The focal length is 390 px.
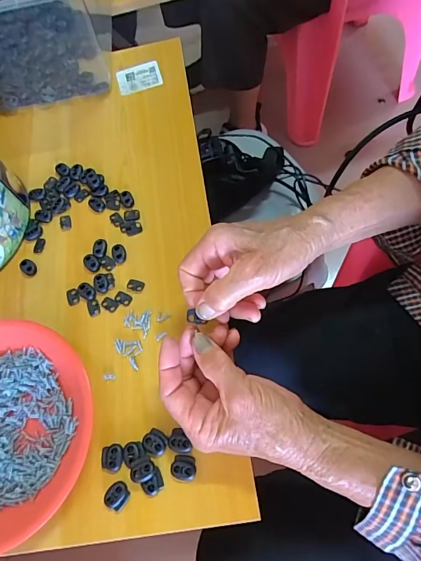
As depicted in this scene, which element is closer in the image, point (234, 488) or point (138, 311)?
point (234, 488)

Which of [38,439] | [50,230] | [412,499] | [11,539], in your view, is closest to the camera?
[412,499]

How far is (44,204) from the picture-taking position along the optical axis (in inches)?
18.34

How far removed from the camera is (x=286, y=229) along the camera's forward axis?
312 millimetres

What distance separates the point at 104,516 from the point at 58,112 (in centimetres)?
47.6

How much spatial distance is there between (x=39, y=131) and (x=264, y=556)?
54.1 centimetres

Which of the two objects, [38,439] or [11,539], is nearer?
[11,539]

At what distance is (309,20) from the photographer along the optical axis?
2.616 feet

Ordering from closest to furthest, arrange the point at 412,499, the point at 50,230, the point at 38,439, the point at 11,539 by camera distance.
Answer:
the point at 412,499 < the point at 11,539 < the point at 38,439 < the point at 50,230

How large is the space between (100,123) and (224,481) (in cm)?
44.0

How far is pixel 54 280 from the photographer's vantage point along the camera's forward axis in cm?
42.5

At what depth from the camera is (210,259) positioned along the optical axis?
1.050ft

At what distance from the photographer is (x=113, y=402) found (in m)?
0.37

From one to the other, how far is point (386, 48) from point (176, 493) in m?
1.42

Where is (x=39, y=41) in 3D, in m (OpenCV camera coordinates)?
(-0.244, -0.341, 0.559)

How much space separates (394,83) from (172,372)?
4.613ft

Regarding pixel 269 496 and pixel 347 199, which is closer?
pixel 347 199

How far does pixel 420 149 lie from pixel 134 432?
0.36 meters

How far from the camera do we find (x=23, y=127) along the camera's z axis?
515 mm

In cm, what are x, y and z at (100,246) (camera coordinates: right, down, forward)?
(-12.1, -3.7, 43.1)

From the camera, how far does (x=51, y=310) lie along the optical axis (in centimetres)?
41.1

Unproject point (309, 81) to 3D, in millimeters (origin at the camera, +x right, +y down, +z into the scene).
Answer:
(233, -467, 922)

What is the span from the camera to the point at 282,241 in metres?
0.31
